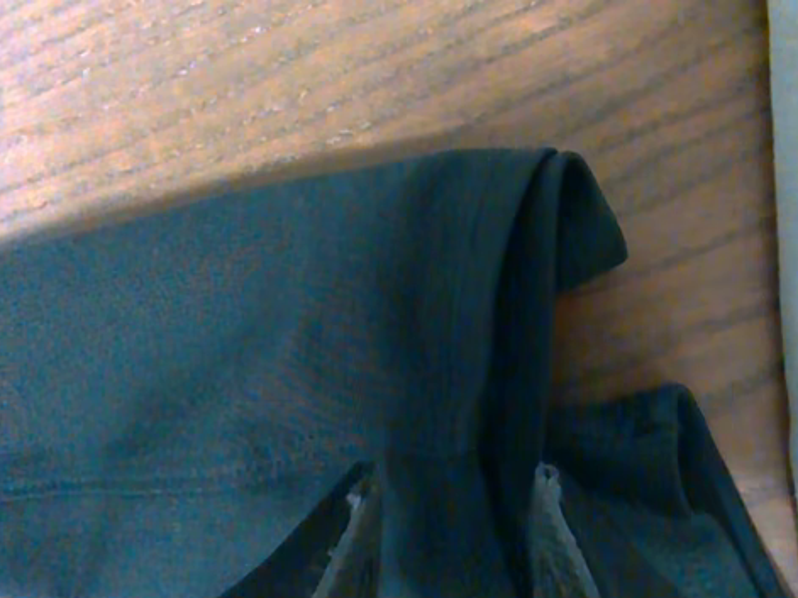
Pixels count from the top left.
Alignment to the black fabric at [244, 344], two components please: lateral and vertical.
left by 4.6 centimeters and up by 1.3 centimeters
For this image, determine the depth of the black fabric at [244, 344].
12.0 centimeters
